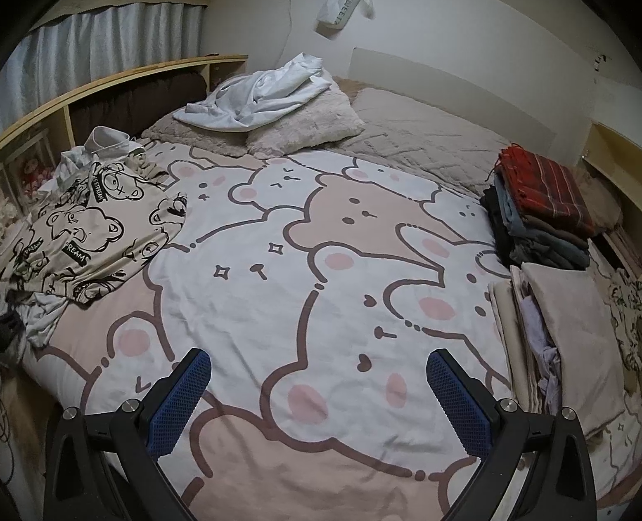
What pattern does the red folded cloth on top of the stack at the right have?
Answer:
It has a plaid pattern of dark and pale lines.
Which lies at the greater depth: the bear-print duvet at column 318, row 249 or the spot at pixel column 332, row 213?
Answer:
The spot at pixel column 332, row 213 is deeper.
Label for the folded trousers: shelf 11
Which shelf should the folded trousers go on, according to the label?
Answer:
Shelf 11
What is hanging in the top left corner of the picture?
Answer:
It is a grey curtain.
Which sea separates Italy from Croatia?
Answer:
The Adriatic Sea separates Italy from Croatia.
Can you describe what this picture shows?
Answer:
Two gripper fingers with blue pads reach over a bed that has a cartoon-print cover, pillows, loose clothes and stacks of folded clothing on it.
